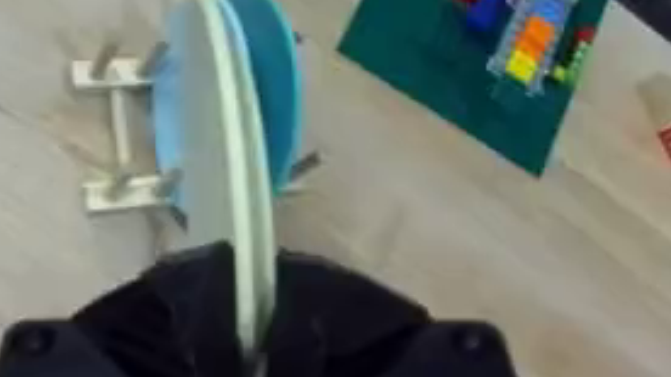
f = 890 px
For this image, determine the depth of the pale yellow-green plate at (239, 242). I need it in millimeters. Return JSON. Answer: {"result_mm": 181}
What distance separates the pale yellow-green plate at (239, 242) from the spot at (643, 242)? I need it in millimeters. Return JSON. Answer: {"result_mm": 498}
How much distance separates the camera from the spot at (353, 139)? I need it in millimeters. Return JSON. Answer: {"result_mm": 549}
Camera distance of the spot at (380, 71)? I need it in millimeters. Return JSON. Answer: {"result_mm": 566}
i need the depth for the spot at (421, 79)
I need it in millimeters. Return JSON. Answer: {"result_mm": 576}
